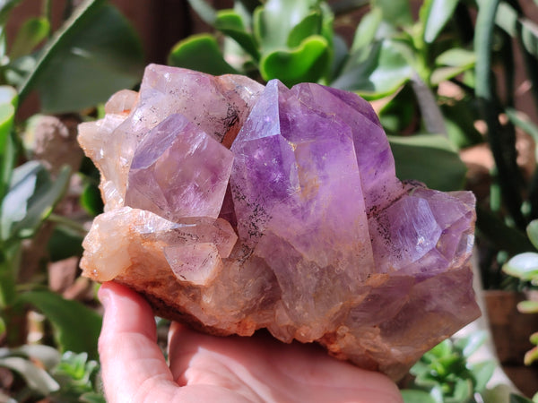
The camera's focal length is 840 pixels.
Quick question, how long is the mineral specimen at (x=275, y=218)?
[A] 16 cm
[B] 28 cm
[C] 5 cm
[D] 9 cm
[A]
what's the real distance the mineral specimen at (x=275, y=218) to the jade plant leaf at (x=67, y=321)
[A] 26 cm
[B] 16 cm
[B]
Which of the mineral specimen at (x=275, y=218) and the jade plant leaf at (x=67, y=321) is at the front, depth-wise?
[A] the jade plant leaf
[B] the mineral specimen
[B]
